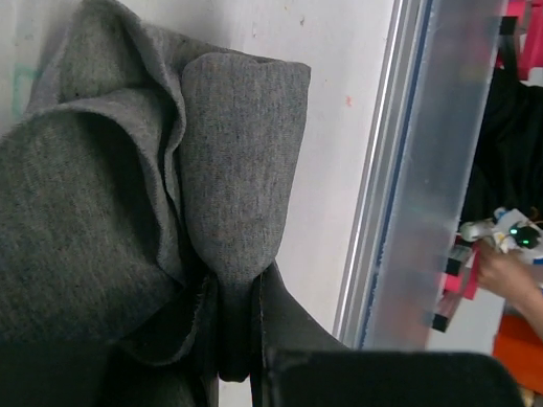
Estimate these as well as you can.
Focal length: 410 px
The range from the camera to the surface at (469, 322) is 1.767 metres.
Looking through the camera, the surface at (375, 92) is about 0.269 metres away.
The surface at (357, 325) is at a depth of 0.340 metres.
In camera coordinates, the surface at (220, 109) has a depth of 0.103 metres.
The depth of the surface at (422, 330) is 0.670 metres.
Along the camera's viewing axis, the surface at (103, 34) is 0.084 metres out.
